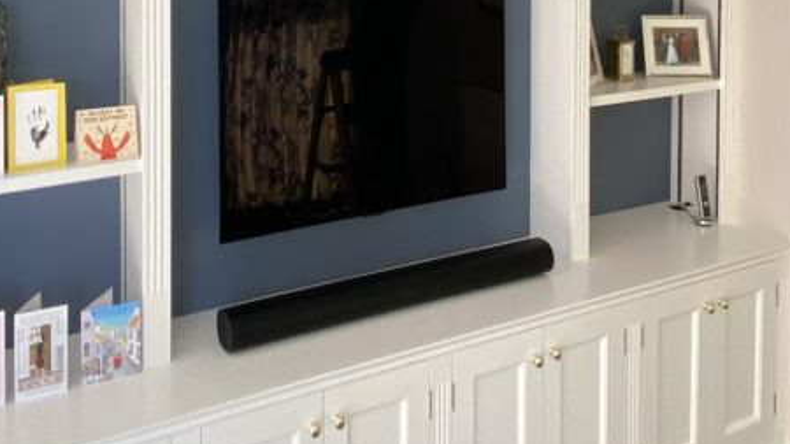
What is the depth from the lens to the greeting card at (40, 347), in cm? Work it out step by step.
Edge pixels: (31, 303), (31, 400)
True size parallel to the image plane ≈ 20.3 cm
Apparent size = 400 − 303 = 97 px
Focal length ≈ 1160 px
Depth = focal length × true size ÷ apparent size = 1160 × 20.3 ÷ 97 = 242.8 cm
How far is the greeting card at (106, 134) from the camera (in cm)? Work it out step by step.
Edge pixels: (73, 134), (138, 134)
True size parallel to the image plane ≈ 14.0 cm
Apparent size = 138 − 73 = 65 px
Depth = focal length × true size ÷ apparent size = 1160 × 14.0 ÷ 65 = 249.8 cm
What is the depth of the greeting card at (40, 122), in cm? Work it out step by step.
Edge pixels: (36, 82), (36, 171)
True size parallel to the image plane ≈ 18.7 cm
Apparent size = 171 − 82 = 89 px
Depth = focal length × true size ÷ apparent size = 1160 × 18.7 ÷ 89 = 243.7 cm
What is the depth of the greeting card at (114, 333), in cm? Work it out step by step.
Edge pixels: (109, 293), (109, 379)
True size parallel to the image plane ≈ 18.8 cm
Apparent size = 379 − 293 = 86 px
Depth = focal length × true size ÷ apparent size = 1160 × 18.8 ÷ 86 = 253.6 cm
